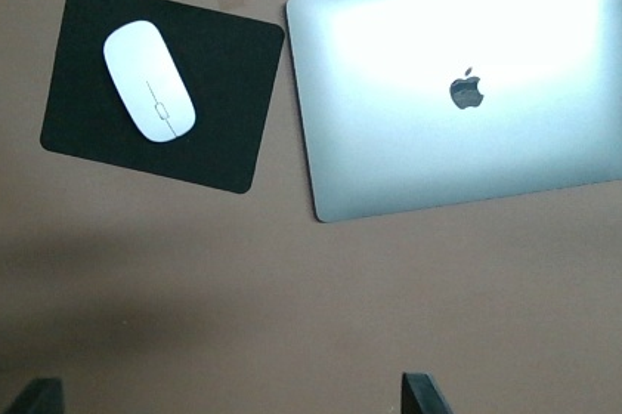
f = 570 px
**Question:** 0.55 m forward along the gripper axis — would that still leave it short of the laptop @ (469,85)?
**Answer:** No

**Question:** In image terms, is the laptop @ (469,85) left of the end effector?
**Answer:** No

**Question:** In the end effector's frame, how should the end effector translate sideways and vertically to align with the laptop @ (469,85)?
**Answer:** Right: 0.191 m and up: 0.110 m

